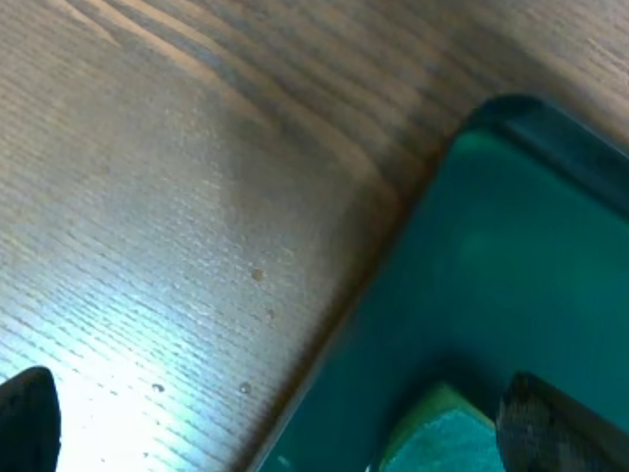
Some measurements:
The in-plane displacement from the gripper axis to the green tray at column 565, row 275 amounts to 12.7 cm right and 6.8 cm down.
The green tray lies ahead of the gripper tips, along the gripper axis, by 14.1 cm.
